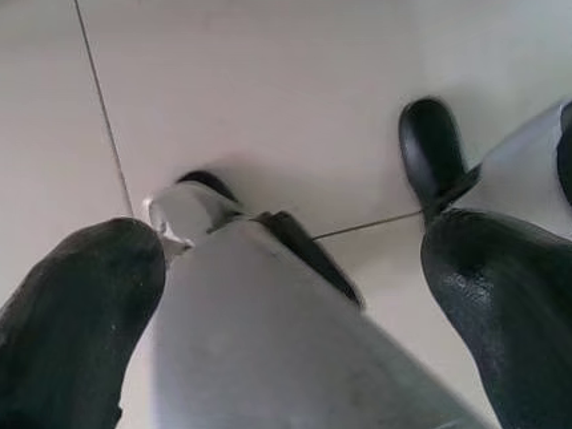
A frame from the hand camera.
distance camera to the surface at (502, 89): 63.4 centimeters
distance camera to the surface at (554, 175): 34.2 centimeters
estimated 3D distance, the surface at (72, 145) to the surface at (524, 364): 56.0 centimeters
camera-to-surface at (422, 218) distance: 63.1 centimeters
